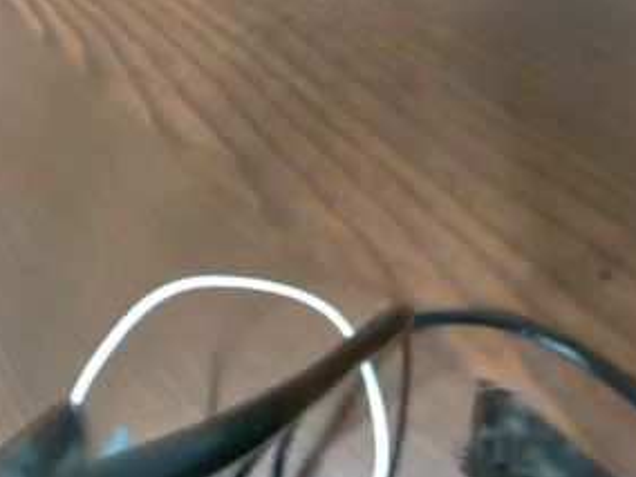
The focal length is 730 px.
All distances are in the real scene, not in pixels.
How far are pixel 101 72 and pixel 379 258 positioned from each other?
0.212 meters

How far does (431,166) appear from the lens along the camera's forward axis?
28.6 centimetres

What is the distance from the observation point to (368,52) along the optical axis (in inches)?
12.69

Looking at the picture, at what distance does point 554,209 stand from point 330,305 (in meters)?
0.088

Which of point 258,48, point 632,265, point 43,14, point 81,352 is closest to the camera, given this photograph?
point 632,265

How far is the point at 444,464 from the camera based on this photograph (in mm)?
243

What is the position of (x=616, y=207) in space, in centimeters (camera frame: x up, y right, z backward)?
(1.1, 10.0, -25.1)

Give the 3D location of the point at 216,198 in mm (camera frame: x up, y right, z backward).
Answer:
(18, -47, -327)

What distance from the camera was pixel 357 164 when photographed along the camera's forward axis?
0.302 meters

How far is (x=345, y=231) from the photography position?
0.292 metres

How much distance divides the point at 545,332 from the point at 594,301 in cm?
1.9

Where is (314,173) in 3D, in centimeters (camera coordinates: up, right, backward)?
(2.8, -0.2, -30.9)

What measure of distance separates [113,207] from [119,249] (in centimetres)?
2.6

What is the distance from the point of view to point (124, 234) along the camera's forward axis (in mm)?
343

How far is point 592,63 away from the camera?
0.275 metres

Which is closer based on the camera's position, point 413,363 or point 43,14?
point 413,363

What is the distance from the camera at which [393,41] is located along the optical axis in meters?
0.319

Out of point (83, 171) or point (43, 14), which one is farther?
point (43, 14)

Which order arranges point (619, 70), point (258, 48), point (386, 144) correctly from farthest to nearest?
point (258, 48), point (386, 144), point (619, 70)

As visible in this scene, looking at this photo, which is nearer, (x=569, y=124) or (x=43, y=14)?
(x=569, y=124)

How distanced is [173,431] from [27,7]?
314mm

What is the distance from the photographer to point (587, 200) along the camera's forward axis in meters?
0.256

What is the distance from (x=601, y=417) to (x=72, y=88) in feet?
1.046
